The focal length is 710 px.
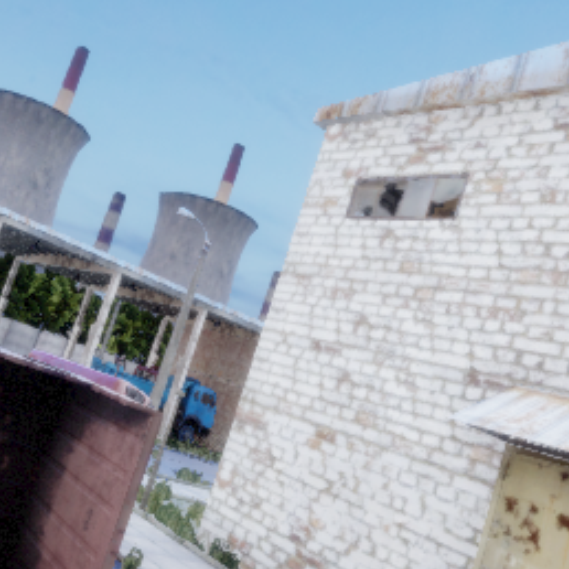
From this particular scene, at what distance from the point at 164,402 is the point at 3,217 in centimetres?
1587

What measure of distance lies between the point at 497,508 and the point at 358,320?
15.5 ft

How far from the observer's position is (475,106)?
1601 cm

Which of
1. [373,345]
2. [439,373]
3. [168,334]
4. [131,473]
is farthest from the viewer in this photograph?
[168,334]

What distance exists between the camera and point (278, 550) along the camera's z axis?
50.4ft

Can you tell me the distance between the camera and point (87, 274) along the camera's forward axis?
44486 millimetres

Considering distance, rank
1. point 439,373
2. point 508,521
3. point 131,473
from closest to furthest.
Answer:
point 131,473
point 508,521
point 439,373

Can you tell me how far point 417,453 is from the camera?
14.1 meters

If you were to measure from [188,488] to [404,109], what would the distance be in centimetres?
1577

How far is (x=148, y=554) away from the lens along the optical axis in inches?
570

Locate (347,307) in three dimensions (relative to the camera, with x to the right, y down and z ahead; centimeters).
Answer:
(122, 51, 1640)

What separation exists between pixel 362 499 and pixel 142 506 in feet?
22.3

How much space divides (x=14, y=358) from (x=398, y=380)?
8.45m

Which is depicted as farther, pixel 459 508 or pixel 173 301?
pixel 173 301

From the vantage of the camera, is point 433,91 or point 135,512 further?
point 135,512

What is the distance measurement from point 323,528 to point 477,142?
27.7 ft

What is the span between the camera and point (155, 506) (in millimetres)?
18721

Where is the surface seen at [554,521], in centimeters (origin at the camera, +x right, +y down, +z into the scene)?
(372, 343, 1154)

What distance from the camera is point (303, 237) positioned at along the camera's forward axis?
712 inches

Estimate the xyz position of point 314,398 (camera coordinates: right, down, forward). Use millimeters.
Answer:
(492, 2493, 16131)

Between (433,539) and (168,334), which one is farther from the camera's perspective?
(168,334)

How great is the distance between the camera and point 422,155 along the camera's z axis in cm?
1649

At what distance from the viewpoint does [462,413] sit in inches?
481
